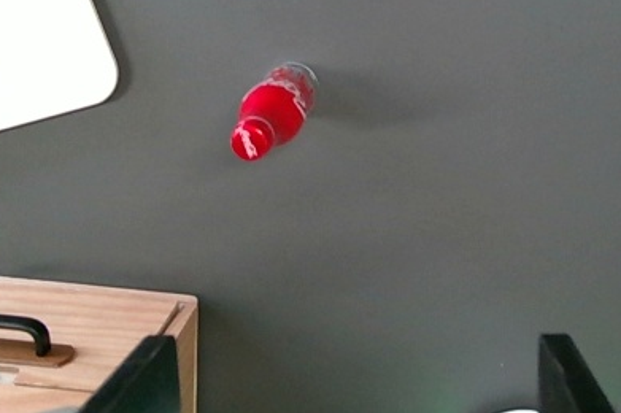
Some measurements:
Query: I'm aiming for the bottle @ 275,110: left or right from here?
Result: Left
Query: After a 60 centimeters push forward along its pointing axis, is the end effector still shy of the bottle @ 275,110? (yes/no)
Result: No
Query: how far is the bottle @ 275,110 off the gripper line vertically in the hand cam
Answer in centimetres.
Result: 3.3 centimeters up
